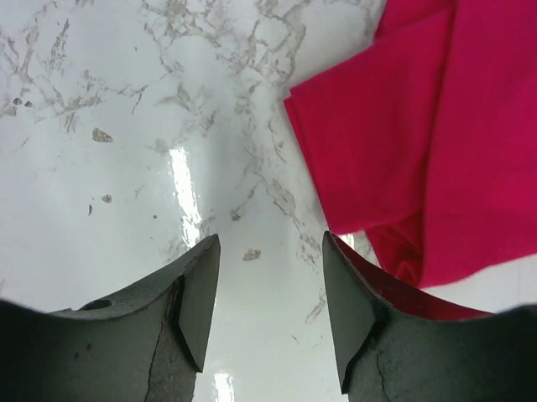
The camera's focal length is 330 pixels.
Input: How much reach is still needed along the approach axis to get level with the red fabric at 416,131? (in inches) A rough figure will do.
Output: 2 inches
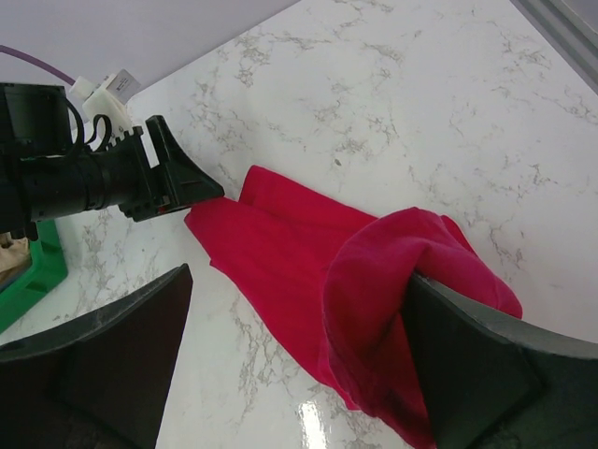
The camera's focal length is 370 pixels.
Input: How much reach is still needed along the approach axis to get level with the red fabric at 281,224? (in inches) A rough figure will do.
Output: 8 inches
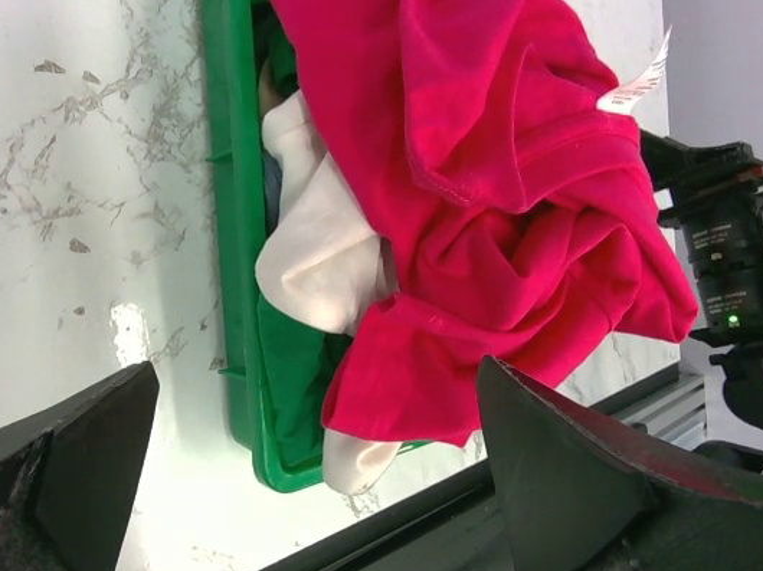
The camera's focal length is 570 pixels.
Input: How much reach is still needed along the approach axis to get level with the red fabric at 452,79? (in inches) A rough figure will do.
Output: 5 inches
